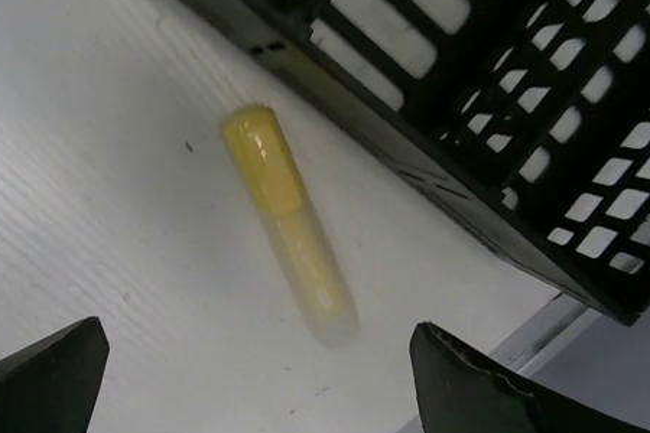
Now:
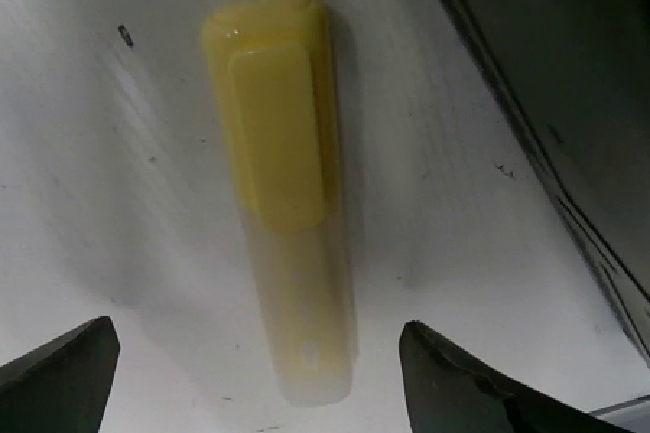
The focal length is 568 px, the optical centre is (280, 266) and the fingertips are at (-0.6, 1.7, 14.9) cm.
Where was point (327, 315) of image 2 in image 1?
[323, 262]
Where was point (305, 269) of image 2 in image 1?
[301, 234]
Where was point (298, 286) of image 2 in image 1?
[301, 248]
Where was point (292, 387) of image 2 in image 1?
[321, 329]
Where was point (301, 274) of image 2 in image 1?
[300, 239]
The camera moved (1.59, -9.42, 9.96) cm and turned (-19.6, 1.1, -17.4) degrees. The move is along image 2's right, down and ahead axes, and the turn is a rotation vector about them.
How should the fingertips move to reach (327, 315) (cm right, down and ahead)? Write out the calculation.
Same point in image 1: (323, 262)
Lens distortion: small
Corrected for the turn = (323, 262) rotated by (19.6, -1.1, 17.4) degrees = (344, 75)
Disparity in y = 75 - 315 = -240 px
Pixels from centre = 75 - 266 = -191 px
Depth = (focal length × move down - pixels from centre × move ahead) / disparity = (568 × (-9.42) - (-191) × 9.96) / (-240) = (-5350.56 - (-1902.36)) / (-240) = -3448.2 / (-240) = 14.4 cm
Right of the camera = (x - centre x) × depth / focal length = (327 - 280) × 14.4 / 568 = 1.2 cm
Down from the camera = (y - centre y) × depth / focal length = (315 - 266) × 14.4 / 568 = 1.2 cm
Offset = (right, down, depth) - fingertips = (1.2, 1.2, 14.4) - (-0.6, 1.7, 14.9) = (1.8, -0.5, -0.5) cm
If I closed now, would that point be between the fingertips? yes
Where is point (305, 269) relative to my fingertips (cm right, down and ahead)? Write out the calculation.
Same point in image 1: (301, 234)
Lens distortion: small
Corrected for the turn = (301, 234) rotated by (19.6, -1.1, 17.4) degrees = (332, 37)
Disparity in y = 37 - 269 = -232 px
Pixels from centre = 37 - 266 = -229 px
Depth = (focal length × move down - pixels from centre × move ahead) / disparity = (568 × (-9.42) - (-229) × 9.96) / (-232) = (-5350.56 - (-2280.84)) / (-232) = -3069.72 / (-232) = 13.2 cm
Right of the camera = (x - centre x) × depth / focal length = (305 - 280) × 13.2 / 568 = 0.6 cm
Down from the camera = (y - centre y) × depth / focal length = (269 - 266) × 13.2 / 568 = 0.1 cm
Offset = (right, down, depth) - fingertips = (0.6, 0.1, 13.2) - (-0.6, 1.7, 14.9) = (1.2, -1.6, -1.7) cm
If I closed now, would that point be between the fingertips? no
